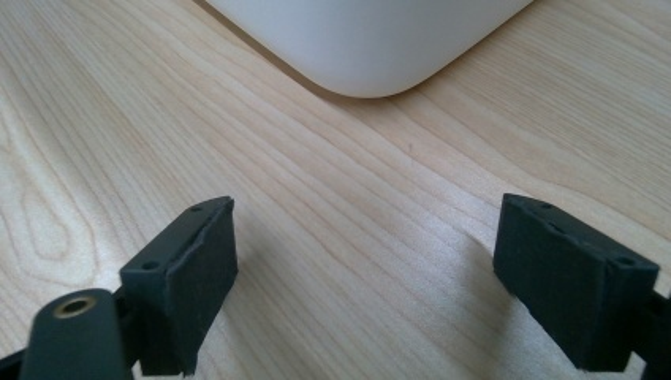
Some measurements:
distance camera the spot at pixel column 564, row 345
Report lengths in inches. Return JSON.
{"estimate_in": 2.7}
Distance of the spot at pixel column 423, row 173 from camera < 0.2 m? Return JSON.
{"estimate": true}
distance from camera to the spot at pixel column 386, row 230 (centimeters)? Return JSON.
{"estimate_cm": 11.1}
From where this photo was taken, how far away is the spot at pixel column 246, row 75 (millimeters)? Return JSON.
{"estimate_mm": 145}
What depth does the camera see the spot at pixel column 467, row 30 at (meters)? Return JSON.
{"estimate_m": 0.131}
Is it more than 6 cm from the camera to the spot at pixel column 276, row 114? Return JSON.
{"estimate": true}
